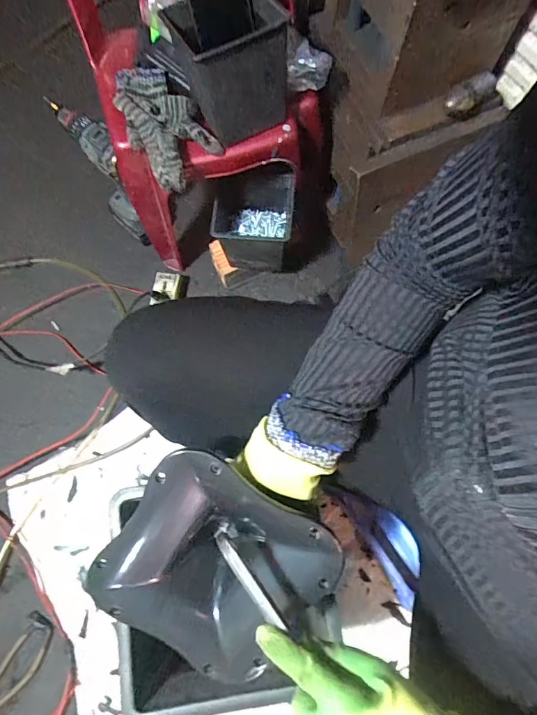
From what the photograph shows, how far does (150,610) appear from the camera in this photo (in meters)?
0.395

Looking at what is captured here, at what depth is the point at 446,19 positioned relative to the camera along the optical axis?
50.1 cm

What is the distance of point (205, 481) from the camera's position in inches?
14.55

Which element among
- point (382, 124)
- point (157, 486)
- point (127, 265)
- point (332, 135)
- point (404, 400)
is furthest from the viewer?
point (127, 265)

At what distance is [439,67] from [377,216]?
0.688ft

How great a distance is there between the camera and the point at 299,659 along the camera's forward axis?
0.321 metres

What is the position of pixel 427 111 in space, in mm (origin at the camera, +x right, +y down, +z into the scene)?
(208, -322, 564)

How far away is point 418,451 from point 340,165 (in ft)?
1.775

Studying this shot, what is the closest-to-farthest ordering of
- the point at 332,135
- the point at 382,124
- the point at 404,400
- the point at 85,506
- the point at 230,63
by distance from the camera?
the point at 404,400, the point at 230,63, the point at 382,124, the point at 332,135, the point at 85,506

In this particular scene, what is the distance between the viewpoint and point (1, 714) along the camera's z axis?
684 millimetres

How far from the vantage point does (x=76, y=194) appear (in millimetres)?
858

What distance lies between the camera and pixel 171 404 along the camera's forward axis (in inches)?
17.95

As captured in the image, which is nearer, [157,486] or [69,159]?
[157,486]

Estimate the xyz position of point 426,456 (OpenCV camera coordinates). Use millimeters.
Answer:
(133, 83, 360)

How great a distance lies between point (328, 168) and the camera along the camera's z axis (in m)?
0.738

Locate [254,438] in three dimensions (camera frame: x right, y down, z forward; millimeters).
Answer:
(-12, 72, 382)

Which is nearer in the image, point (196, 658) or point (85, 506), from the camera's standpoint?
point (196, 658)

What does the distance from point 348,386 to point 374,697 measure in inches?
8.91

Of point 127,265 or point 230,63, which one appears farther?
point 127,265

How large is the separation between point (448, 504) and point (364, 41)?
591 mm

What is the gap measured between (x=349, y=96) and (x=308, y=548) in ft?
1.926

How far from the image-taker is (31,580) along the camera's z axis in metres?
0.736
